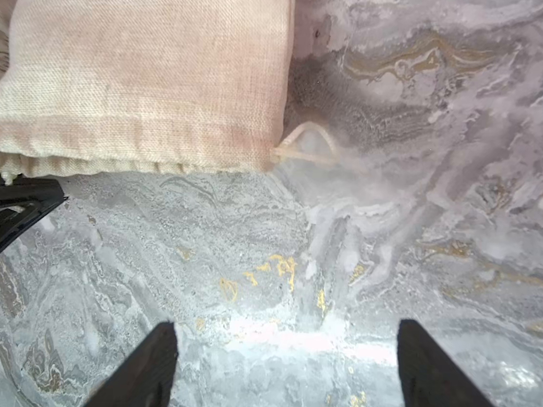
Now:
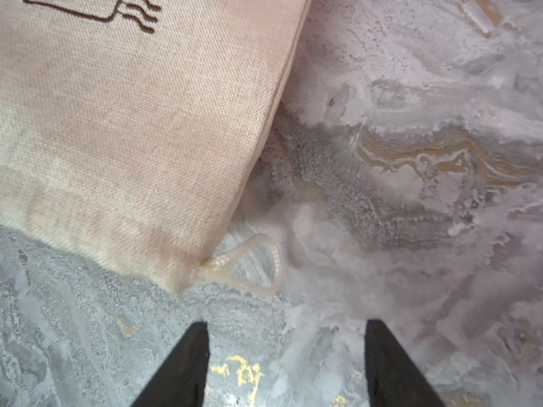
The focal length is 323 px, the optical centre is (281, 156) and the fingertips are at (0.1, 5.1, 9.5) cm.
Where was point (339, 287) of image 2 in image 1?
[346, 185]
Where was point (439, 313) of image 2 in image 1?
[428, 186]
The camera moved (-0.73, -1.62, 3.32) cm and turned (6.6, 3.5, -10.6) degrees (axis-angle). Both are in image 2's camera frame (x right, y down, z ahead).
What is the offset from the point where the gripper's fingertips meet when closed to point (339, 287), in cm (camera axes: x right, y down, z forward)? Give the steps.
Match in image 1: (346, 185)
Lens distortion: small, but non-square pixels can throw off triangulation
Depth ≈ 15.8 cm
Right of the camera ≈ 2.8 cm
Down from the camera ≈ 6.0 cm
Offset = (right, down, depth) − fingertips = (2.8, 6.0, 15.8) − (0.1, 5.1, 9.5) = (2.7, 0.9, 6.3) cm
Between the fingers? no
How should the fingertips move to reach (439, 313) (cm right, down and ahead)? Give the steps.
Match in image 1: (428, 186)
Lens distortion: small, but non-square pixels can throw off triangulation
Depth ≈ 14.4 cm
Right of the camera ≈ 7.1 cm
Down from the camera ≈ 6.6 cm
Offset = (right, down, depth) − fingertips = (7.1, 6.6, 14.4) − (0.1, 5.1, 9.5) = (7.0, 1.5, 4.9) cm
Between the fingers? no
